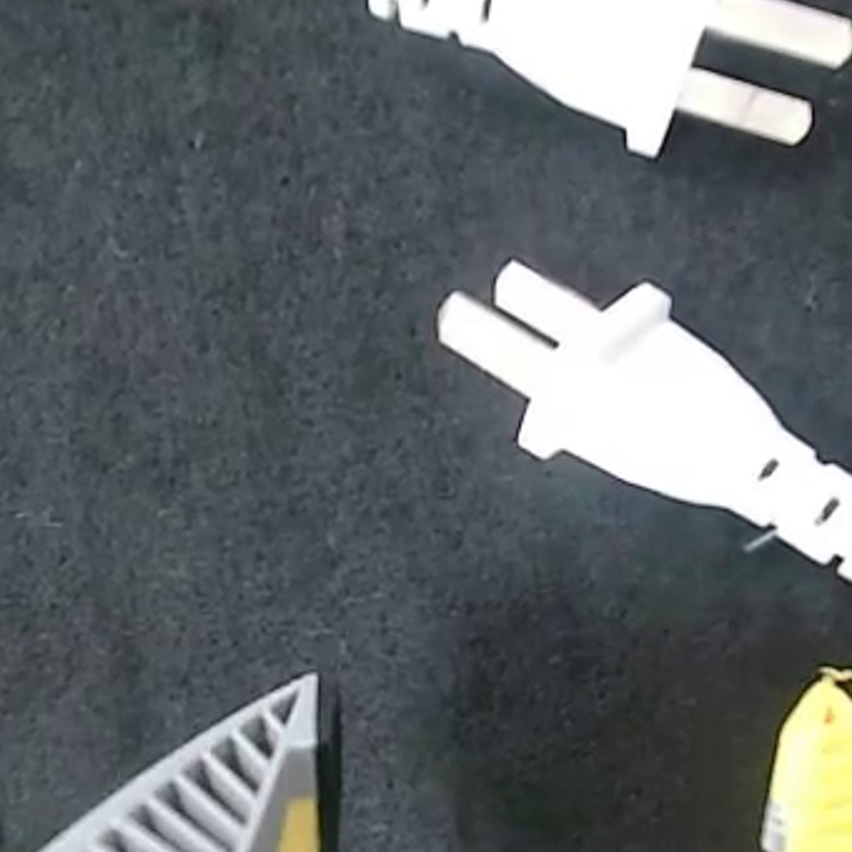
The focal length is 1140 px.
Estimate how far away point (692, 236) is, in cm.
13.9
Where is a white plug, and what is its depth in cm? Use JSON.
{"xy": [625, 392], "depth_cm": 12.2}
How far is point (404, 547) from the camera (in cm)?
14.7
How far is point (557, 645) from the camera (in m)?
0.139
